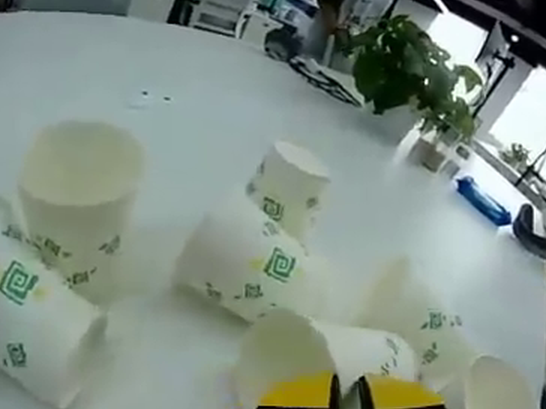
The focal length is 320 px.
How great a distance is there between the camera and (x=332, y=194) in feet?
1.297

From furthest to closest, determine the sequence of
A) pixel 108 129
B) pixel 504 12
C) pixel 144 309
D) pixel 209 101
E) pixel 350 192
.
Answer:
1. pixel 504 12
2. pixel 209 101
3. pixel 350 192
4. pixel 144 309
5. pixel 108 129

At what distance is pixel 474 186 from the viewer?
698mm

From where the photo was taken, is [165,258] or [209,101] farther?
[209,101]

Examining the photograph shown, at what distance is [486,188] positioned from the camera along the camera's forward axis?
3.108 ft

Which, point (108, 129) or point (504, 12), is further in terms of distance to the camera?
point (504, 12)

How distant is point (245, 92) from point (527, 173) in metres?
2.921

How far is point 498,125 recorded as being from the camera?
14.650 ft

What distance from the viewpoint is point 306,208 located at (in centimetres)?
23.0

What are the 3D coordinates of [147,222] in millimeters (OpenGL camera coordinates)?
(-99, -12, -236)

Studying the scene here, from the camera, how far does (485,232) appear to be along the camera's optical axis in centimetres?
55.7

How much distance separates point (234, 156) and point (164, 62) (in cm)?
32.4

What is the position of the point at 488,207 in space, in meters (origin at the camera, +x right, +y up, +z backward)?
(0.526, -0.001, -0.653)

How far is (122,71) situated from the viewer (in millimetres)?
439

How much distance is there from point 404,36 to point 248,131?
1.522 ft

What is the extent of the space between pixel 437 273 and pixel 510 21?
5.730m

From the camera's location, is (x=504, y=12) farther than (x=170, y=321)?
Yes

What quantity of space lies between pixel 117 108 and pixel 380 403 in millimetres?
394

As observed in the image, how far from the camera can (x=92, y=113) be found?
0.317 m

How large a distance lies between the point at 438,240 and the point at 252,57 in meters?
0.733

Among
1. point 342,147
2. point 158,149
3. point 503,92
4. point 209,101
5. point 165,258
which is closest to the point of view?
point 165,258

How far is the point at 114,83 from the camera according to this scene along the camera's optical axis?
1.302 feet

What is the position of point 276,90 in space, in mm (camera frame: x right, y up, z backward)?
(0, 250, -671)
